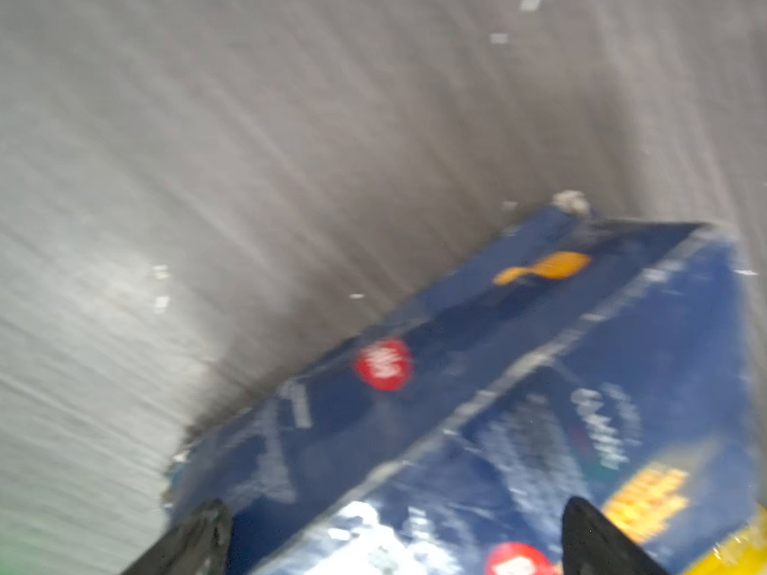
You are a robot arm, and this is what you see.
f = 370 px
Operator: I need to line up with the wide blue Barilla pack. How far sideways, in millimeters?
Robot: My estimate is 45 mm right.
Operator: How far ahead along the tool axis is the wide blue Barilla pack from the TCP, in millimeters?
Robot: About 19 mm.
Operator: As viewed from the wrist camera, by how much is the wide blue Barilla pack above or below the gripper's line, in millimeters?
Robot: Approximately 28 mm up.
